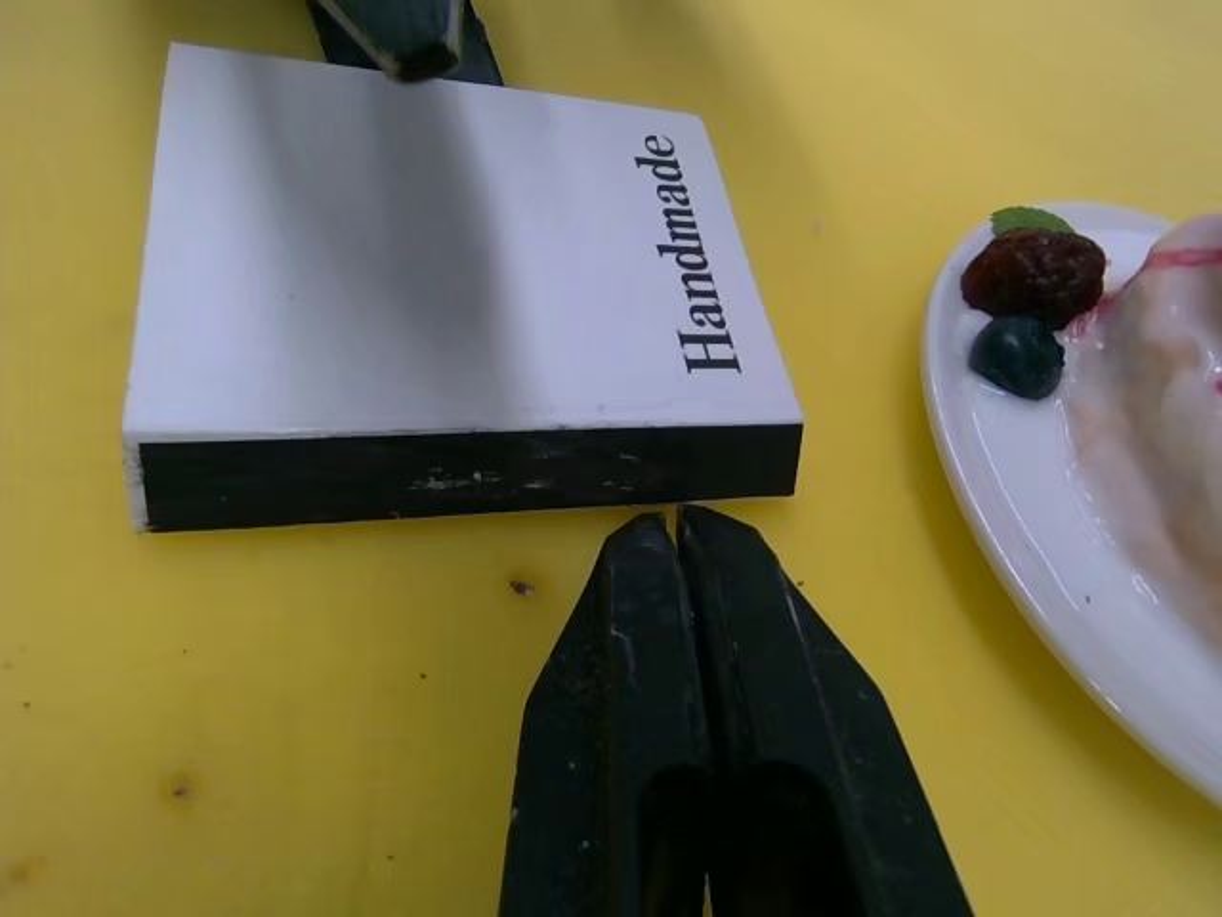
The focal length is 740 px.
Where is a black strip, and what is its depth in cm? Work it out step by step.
Pixel: (264, 482)
Edge pixels: (145, 487), (797, 463)
Span in pixels = sqrt((797 - 145)^2 + (487 - 463)^2) = 652 px
True span ≈ 8.1 cm
Depth = focal length * true span / span in pixels = 740 * 8.1 / 652 = 9.2 cm
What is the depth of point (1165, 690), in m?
0.098
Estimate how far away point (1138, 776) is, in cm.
10.4
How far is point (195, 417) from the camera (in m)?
0.081
